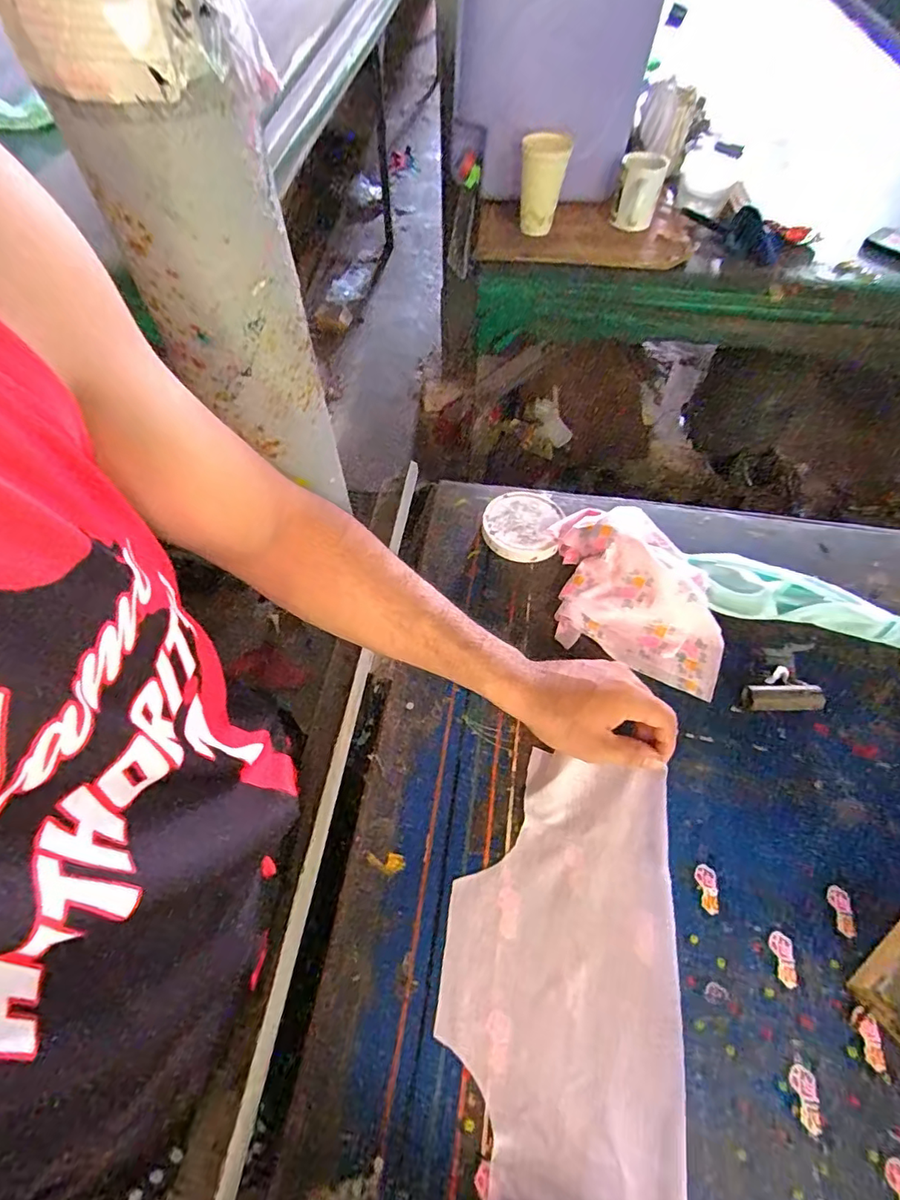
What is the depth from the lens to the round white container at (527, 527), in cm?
58.7
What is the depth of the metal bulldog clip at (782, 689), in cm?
48.9
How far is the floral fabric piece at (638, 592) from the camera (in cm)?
52.4
